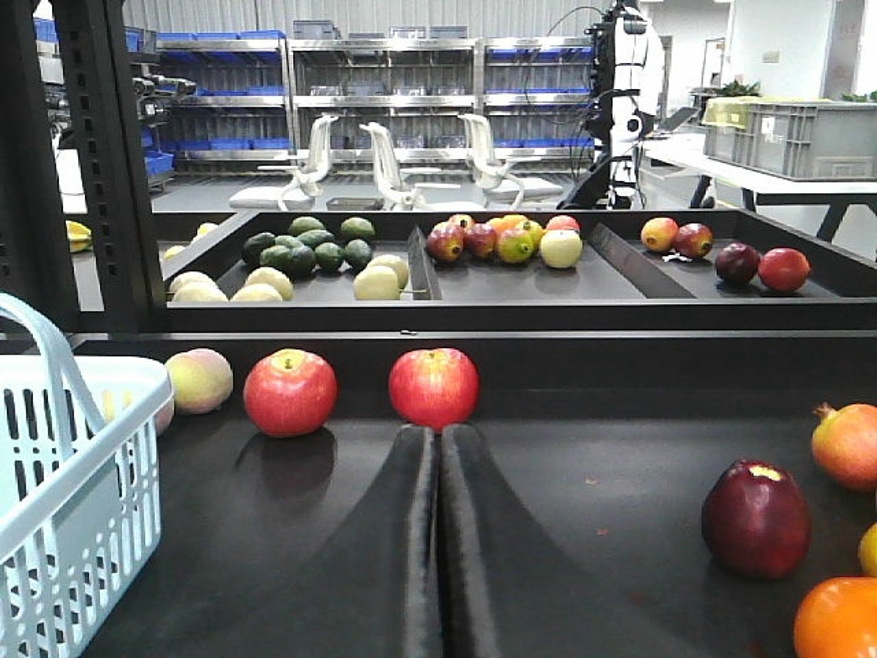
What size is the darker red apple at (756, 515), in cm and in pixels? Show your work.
Real span ~ 8.4 cm
Edges: (756, 461), (756, 577)
Apparent span = 577 - 461 = 116 px
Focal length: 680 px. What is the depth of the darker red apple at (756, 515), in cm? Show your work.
Depth = focal length * real span / apparent span = 680 * 8.4 / 116 = 49.2 cm
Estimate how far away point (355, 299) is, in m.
1.086
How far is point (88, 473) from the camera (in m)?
0.418
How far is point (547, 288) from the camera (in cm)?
125.3
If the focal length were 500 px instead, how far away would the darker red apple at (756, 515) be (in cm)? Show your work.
Depth = focal length * real span / apparent span = 500 * 8.4 / 116 = 36.2 cm
